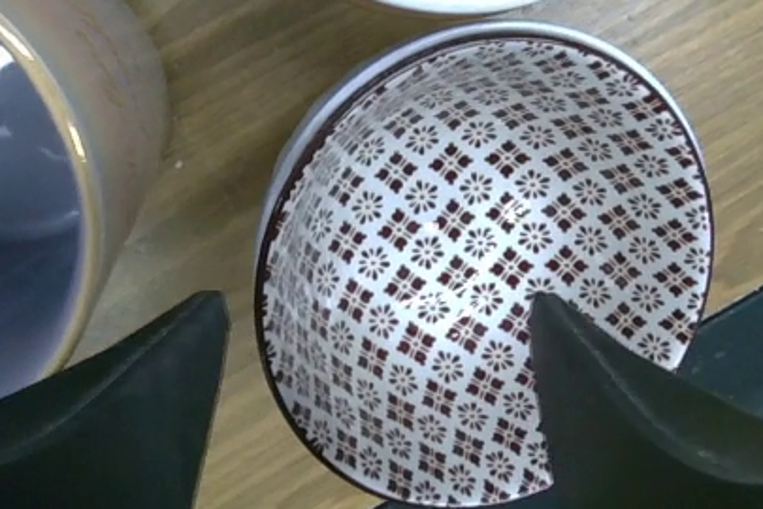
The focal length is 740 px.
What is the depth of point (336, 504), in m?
0.269
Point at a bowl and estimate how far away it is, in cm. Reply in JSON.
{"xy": [492, 164], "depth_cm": 21.6}
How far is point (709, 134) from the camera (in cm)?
25.7
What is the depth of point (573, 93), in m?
0.181
